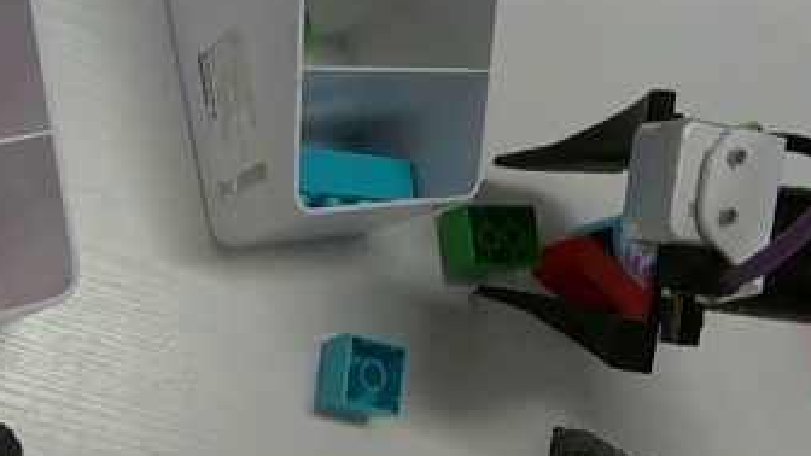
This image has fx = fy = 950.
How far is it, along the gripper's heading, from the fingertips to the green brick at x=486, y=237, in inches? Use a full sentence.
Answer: The green brick at x=486, y=237 lies ahead of the gripper tips, along the gripper axis, by 10.3 inches.
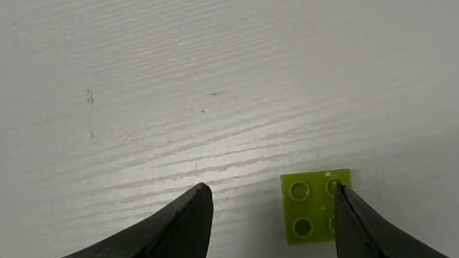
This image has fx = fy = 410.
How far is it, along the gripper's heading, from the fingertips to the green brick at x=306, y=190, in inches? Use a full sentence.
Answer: The green brick at x=306, y=190 lies ahead of the gripper tips, along the gripper axis, by 0.8 inches.
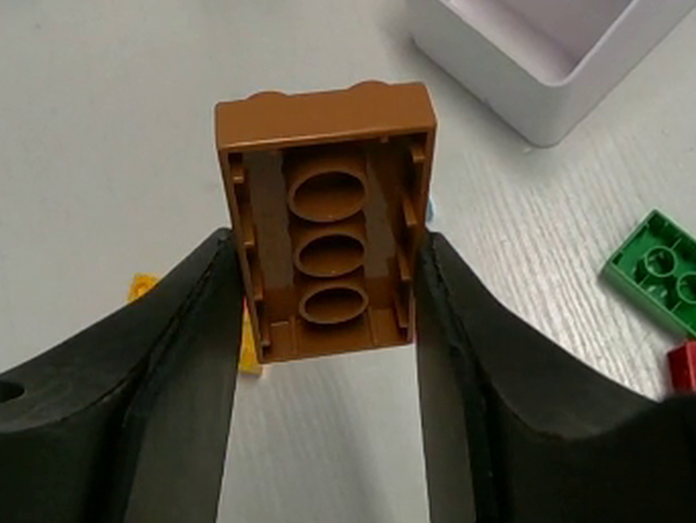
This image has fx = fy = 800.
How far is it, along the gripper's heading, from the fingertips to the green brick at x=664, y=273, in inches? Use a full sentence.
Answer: The green brick at x=664, y=273 lies ahead of the gripper tips, along the gripper axis, by 3.5 inches.
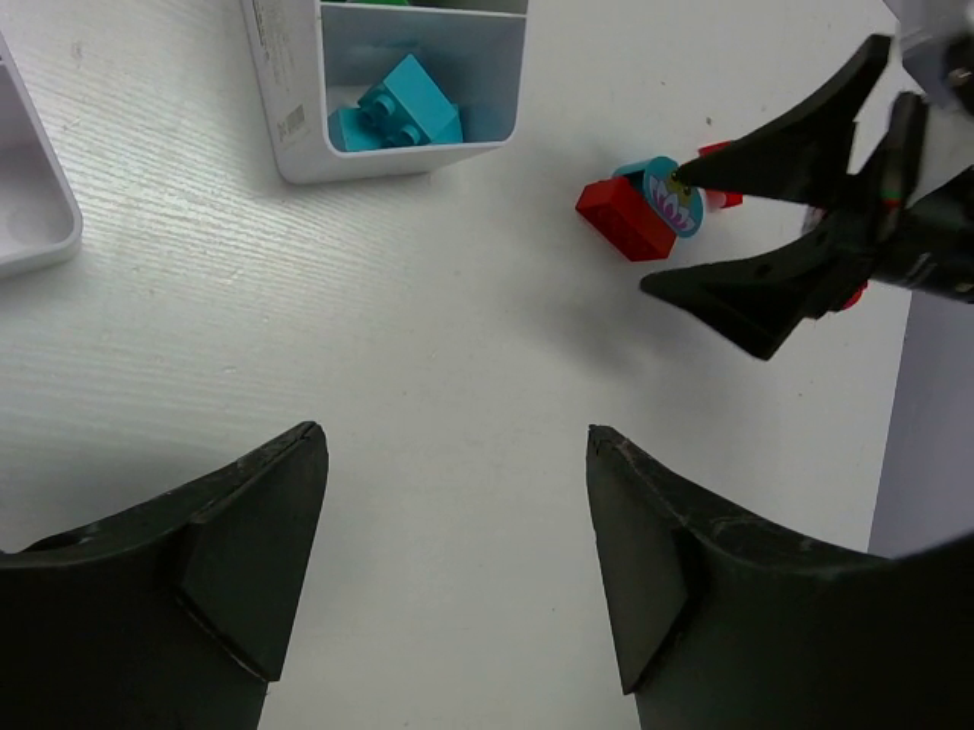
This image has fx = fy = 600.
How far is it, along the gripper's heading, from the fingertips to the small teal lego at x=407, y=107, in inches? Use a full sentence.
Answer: The small teal lego at x=407, y=107 lies ahead of the gripper tips, along the gripper axis, by 6.4 inches.
